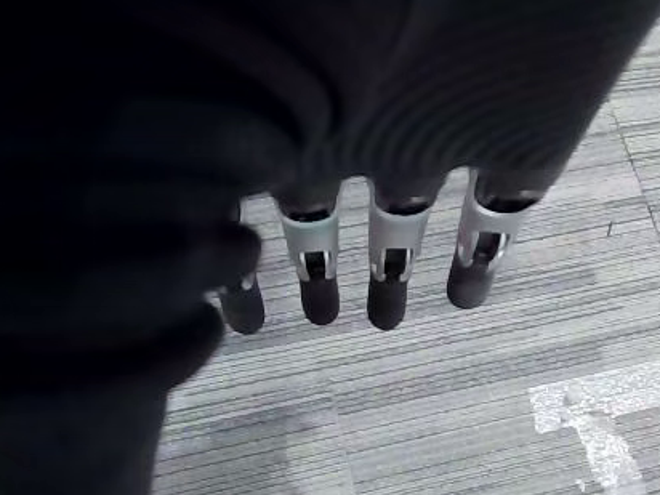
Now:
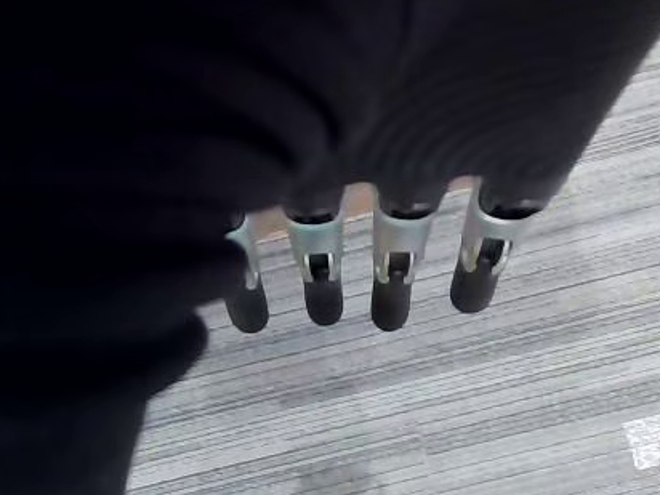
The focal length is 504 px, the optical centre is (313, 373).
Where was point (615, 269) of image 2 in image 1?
[536, 233]
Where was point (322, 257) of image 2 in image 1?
on the gripper
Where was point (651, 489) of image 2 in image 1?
[548, 452]
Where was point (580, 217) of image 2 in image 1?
hidden
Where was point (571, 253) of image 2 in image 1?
hidden
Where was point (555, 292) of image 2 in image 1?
hidden
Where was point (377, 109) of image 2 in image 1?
on the gripper
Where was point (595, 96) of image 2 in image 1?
on the gripper
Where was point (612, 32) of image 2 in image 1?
on the gripper
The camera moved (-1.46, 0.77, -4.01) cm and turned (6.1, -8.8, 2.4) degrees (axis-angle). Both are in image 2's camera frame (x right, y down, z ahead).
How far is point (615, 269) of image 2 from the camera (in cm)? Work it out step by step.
Same point in image 1: (536, 233)
Lens distortion: small
Without the rotation = (536, 233) rotated by (-6.1, 8.8, -2.4) degrees = (623, 269)
Shift in x = 623 - 615 = 8 px, too small to triangulate
Depth by eye ~ 64.3 cm
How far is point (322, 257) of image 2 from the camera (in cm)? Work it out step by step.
Same point in image 1: it moves with the camera, so can't triangulate
Depth by eye ~ 16.7 cm
